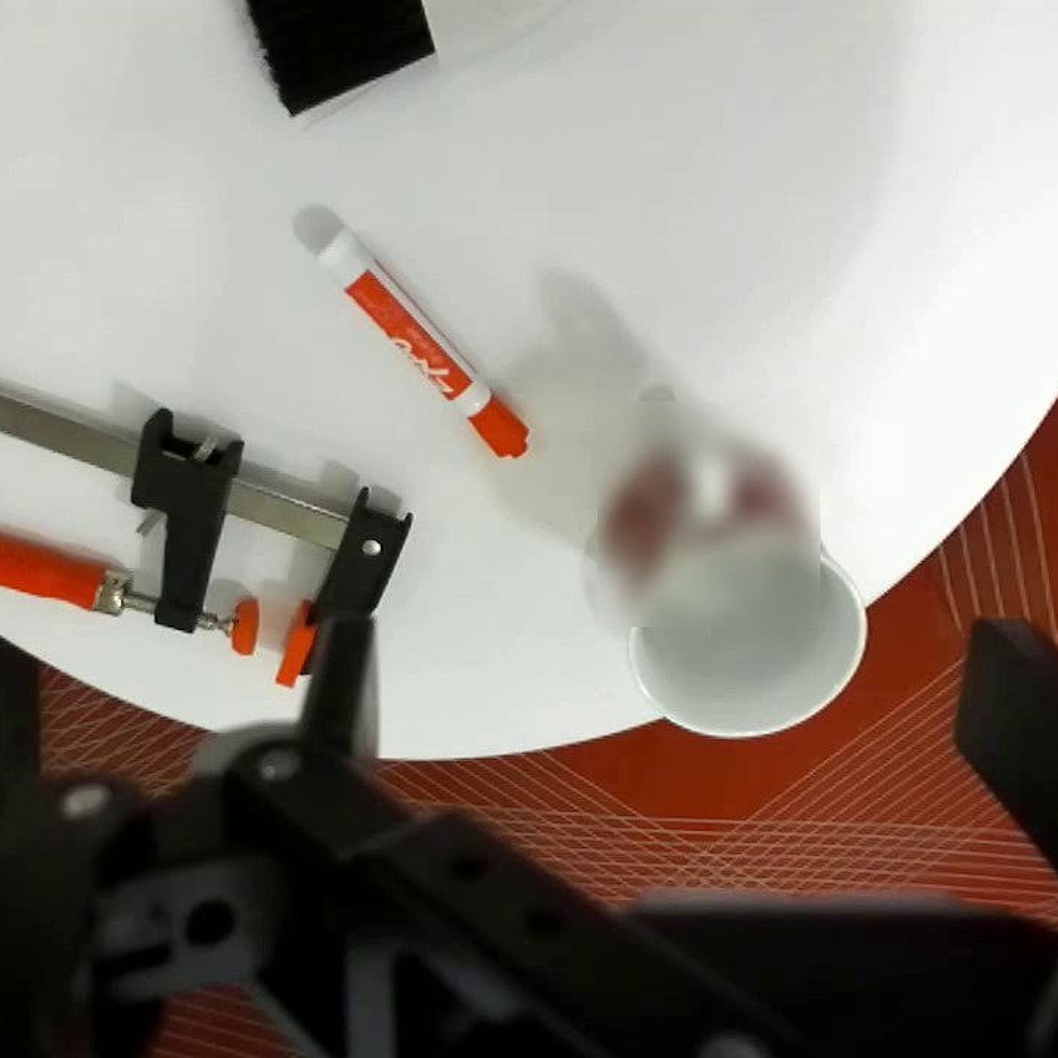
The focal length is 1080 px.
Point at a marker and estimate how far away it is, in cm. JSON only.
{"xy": [344, 256], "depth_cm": 43.3}
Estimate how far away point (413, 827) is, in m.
0.097
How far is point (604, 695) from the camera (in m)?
0.560
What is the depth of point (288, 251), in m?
0.442
